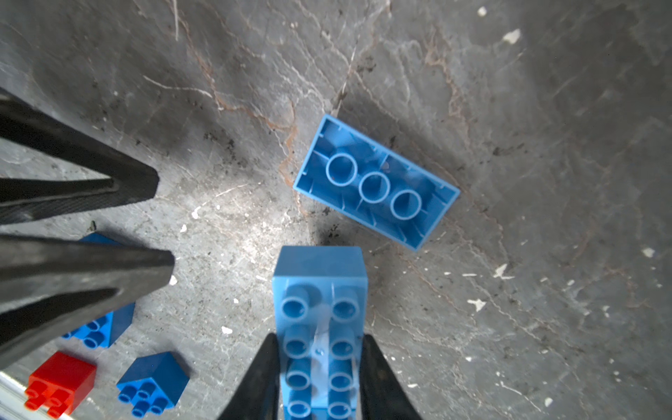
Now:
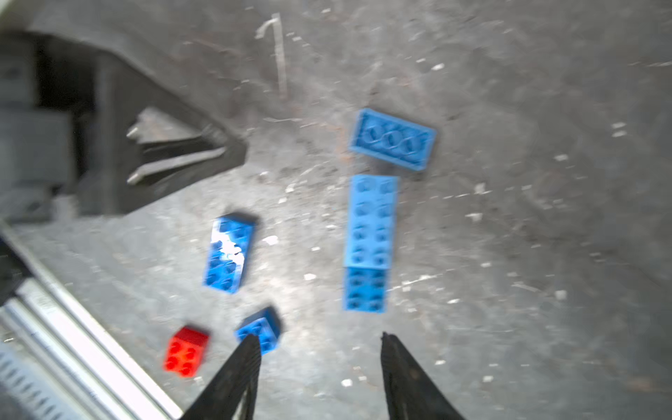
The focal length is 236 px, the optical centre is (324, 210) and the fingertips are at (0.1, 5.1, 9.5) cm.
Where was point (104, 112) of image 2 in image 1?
out of view
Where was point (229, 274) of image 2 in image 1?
[95, 330]
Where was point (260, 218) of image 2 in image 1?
[146, 246]
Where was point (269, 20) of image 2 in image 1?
out of view
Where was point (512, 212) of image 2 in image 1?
[534, 310]
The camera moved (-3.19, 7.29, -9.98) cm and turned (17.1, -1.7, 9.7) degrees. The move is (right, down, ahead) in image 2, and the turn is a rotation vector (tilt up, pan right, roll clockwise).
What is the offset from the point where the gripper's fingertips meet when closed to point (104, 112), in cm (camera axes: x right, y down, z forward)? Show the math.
Same point in image 1: out of view, so can't triangulate
Depth ≈ 10.0 cm
Right of the camera ≈ -9.3 cm
Down from the camera ≈ -3.9 cm
Offset = (right, down, depth) - fingertips = (-9.3, -3.9, 10.0) - (0.1, 5.1, 9.5) = (-9.4, -9.0, 0.5) cm
Is that point where the fingertips would close? no
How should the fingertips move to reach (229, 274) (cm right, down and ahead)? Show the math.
Same point in image 1: (95, 330)
Lens distortion: small
With the camera's turn undone = (95, 330) rotated by (-17.1, 1.7, -9.7) degrees = (85, 482)
Disparity in y = 482 - 274 = 208 px
Pixels from centre = 482 - 210 = 272 px
Depth = (focal length * move down - pixels from centre * move ahead) / disparity = (236 * 7.29 - 272 * (-9.98)) / 208 = (1720.44 - (-2714.56)) / 208 = 4435 / 208 = 21.3 cm
Right of the camera ≈ -8.5 cm
Down from the camera ≈ 5.4 cm
Offset = (right, down, depth) - fingertips = (-8.5, 5.4, 21.3) - (0.1, 5.1, 9.5) = (-8.6, 0.3, 11.8) cm
Is that point where the fingertips would close? no
